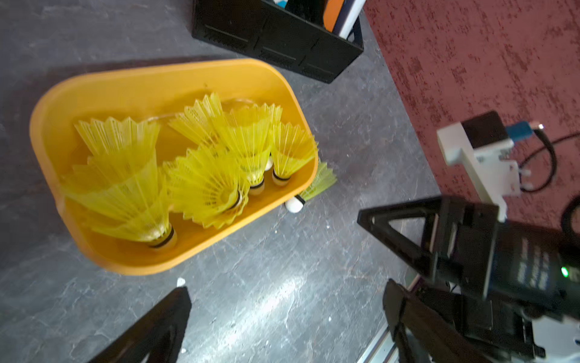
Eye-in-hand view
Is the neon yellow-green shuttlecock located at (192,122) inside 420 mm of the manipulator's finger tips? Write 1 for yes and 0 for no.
1
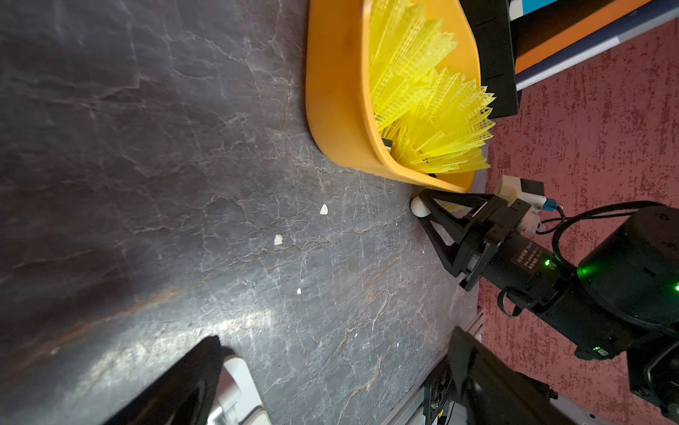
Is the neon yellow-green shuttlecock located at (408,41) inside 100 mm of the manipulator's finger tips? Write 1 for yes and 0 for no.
0
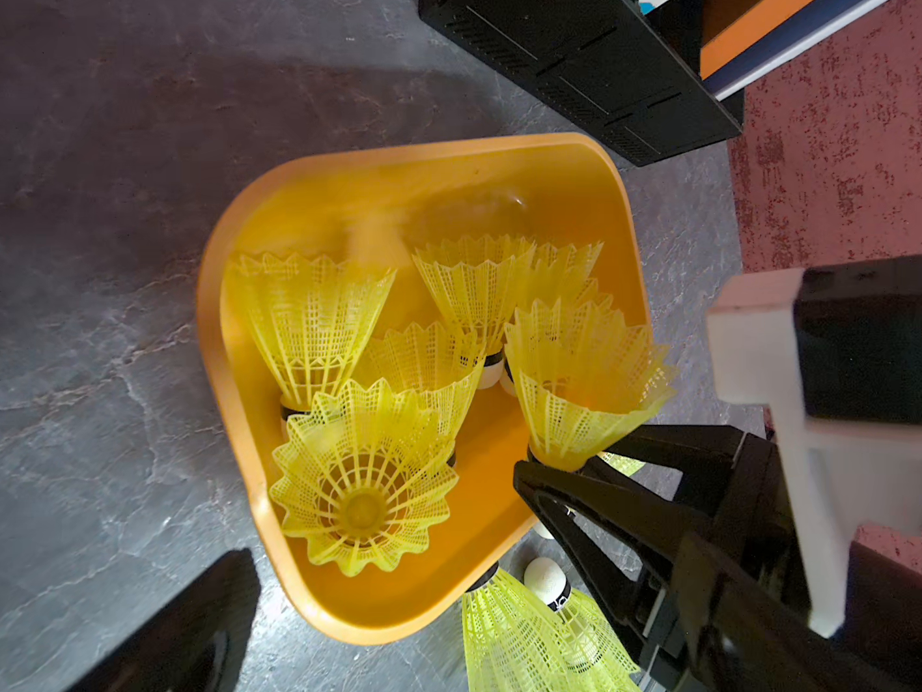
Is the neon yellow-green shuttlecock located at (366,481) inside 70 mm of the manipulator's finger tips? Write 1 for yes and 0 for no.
0
